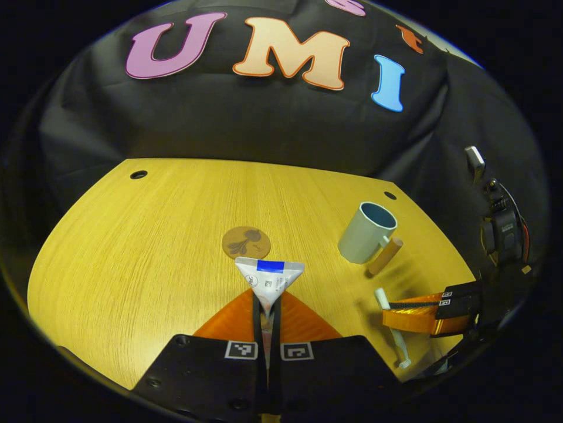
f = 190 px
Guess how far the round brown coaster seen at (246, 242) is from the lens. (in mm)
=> 299 millimeters.
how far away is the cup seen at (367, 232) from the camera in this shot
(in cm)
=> 26.0 centimeters.
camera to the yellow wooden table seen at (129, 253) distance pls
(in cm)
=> 21.5 centimeters.
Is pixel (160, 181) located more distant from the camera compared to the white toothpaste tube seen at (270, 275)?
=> Yes.
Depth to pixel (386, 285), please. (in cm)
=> 26.7 centimeters.
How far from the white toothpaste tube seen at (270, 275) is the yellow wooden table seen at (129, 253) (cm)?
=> 24.8 centimeters.
